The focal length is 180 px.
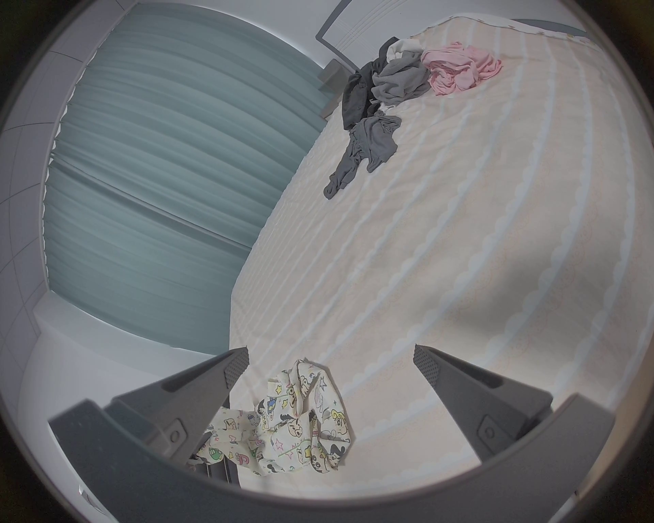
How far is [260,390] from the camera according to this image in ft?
1.463

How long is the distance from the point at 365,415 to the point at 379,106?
2.678ft

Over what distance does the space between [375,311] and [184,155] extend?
162.0 centimetres

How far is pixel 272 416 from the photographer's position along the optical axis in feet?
0.958

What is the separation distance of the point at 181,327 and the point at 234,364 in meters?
2.294

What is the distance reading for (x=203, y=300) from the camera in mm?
1584

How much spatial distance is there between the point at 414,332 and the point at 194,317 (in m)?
2.158

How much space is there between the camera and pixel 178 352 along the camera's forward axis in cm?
160.9

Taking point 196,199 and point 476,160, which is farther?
point 196,199

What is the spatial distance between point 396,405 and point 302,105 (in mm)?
1795

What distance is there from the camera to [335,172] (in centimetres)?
51.7

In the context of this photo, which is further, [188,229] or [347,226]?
[188,229]

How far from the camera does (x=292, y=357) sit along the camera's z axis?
389 millimetres

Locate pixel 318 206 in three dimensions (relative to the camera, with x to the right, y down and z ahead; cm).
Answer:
(-2.7, -18.8, 58.4)

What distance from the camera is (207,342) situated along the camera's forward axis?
1797 mm

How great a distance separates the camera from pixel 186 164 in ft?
3.341

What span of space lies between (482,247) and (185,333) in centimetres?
248.1

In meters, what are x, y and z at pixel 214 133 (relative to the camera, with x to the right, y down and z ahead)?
(-0.840, -0.960, 1.005)

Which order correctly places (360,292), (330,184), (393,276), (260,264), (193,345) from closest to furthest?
1. (393,276)
2. (360,292)
3. (330,184)
4. (260,264)
5. (193,345)

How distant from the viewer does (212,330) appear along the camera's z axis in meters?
1.770

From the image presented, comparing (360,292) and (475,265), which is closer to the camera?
(475,265)

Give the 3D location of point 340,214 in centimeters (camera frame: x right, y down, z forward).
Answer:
(3.8, -12.2, 45.1)

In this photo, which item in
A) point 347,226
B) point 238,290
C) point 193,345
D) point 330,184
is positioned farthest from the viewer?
point 193,345
